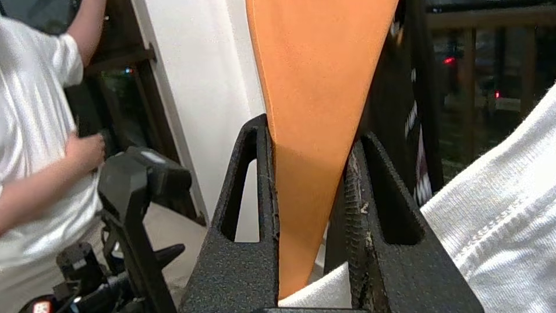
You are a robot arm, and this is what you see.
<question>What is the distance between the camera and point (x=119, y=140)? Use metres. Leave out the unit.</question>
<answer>1.55</answer>
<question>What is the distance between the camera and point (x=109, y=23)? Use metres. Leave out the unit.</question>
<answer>1.42</answer>
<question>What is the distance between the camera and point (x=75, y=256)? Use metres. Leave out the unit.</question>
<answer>0.63</answer>
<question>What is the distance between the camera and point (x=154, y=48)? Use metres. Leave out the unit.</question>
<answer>1.47</answer>
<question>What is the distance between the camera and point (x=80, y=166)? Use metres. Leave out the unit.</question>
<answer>1.03</answer>
